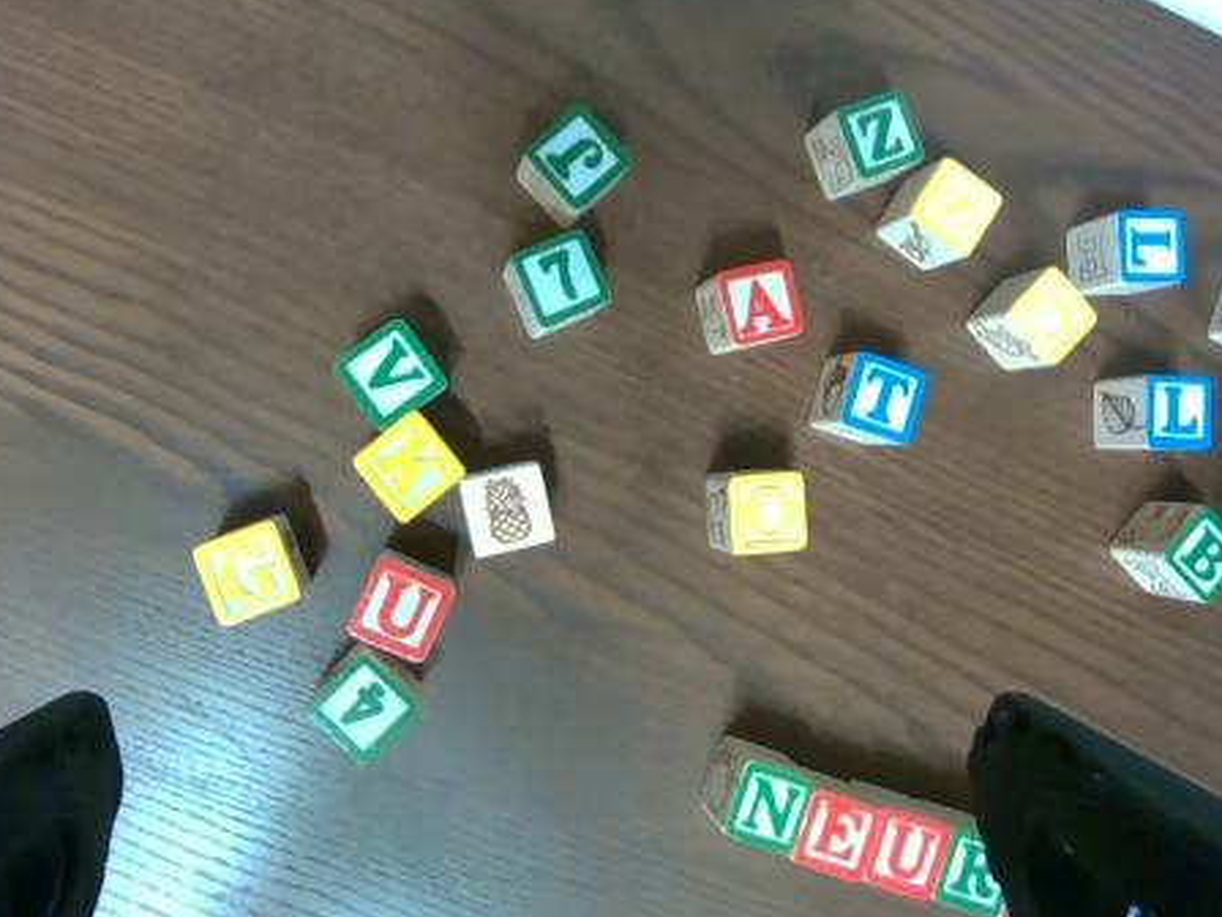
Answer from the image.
If you widened the canvas to add room next to the block near 1032,320 on the side away from the yellow-faced cube near 754,498, which edge would you extend, left or right? Right.
Someone behind the camera has a finger on the block near 1032,320. Should I tell them to slide it left or right to reach the yellow-faced cube near 754,498? Left.
Trimming the image from the bottom edge upward, which of the yellow-faced cube near 754,498 or the yellow-topped cube near 947,203 stays visible longer? The yellow-topped cube.
In image coordinates where y increases downward, which object has the smaller y value: the block near 1032,320 or the yellow-faced cube near 754,498? The block.
